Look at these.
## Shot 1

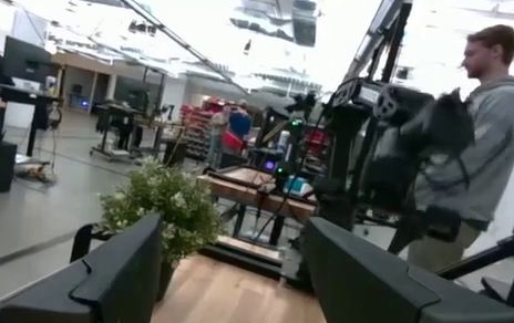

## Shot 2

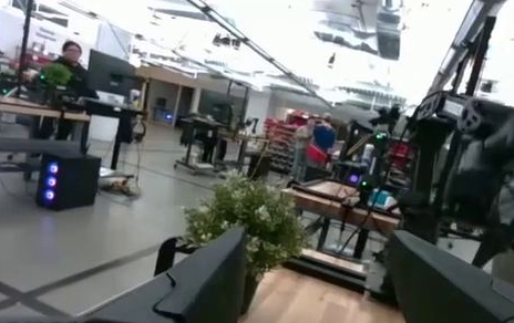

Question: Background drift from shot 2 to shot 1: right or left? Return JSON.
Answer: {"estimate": "left"}

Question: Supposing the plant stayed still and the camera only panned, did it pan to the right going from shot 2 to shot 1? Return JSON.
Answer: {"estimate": "yes"}

